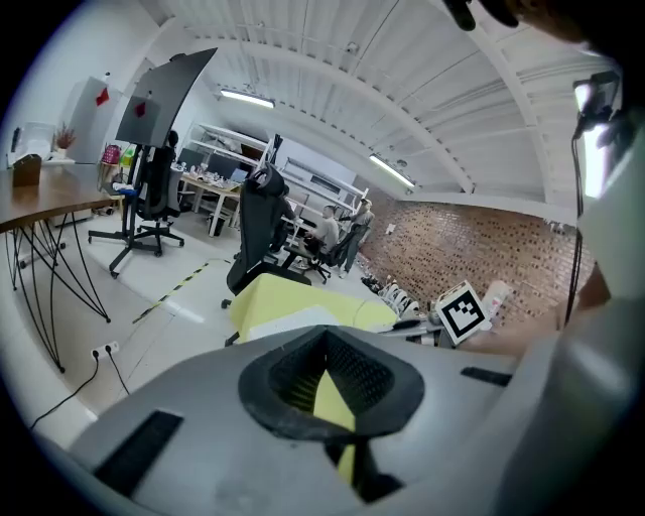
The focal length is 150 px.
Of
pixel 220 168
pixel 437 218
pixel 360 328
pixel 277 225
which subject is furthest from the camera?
pixel 437 218

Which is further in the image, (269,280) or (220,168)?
(220,168)

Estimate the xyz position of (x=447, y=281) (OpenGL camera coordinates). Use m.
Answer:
(2.097, -0.493, -2.145)

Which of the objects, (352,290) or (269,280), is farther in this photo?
(352,290)

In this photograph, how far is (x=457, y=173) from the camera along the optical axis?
6.519 ft

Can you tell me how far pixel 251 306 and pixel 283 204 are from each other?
1763 mm

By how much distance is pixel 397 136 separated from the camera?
7.135 ft

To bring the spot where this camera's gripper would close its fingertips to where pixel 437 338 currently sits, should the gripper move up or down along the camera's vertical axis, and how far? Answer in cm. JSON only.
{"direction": "down", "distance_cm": 8.2}

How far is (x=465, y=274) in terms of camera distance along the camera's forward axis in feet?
6.23

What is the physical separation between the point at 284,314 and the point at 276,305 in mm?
35

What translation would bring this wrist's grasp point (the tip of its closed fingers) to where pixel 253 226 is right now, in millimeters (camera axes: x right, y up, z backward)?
(-382, 194, -644)

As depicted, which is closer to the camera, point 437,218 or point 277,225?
point 277,225

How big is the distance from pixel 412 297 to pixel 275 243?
2707mm

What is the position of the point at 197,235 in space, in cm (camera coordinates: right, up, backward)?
(-189.4, 26.0, -187.2)

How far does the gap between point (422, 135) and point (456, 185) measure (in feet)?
5.07

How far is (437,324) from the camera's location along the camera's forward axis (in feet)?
0.65

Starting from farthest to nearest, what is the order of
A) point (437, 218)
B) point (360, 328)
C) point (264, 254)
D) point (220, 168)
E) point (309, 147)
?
1. point (309, 147)
2. point (437, 218)
3. point (220, 168)
4. point (264, 254)
5. point (360, 328)

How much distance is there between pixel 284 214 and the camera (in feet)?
6.75

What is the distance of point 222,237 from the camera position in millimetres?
2245

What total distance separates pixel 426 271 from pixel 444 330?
3.04 meters

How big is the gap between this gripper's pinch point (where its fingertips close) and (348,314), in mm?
413

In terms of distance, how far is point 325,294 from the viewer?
0.55 metres

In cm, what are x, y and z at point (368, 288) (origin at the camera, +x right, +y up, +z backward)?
(97.5, -79.9, -324.8)

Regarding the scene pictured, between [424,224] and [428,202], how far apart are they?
60.5 cm

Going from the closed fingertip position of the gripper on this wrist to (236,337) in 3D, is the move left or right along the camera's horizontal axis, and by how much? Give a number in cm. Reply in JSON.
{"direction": "left", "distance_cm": 54.6}

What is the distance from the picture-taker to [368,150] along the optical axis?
3.08m

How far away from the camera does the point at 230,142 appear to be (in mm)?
3248
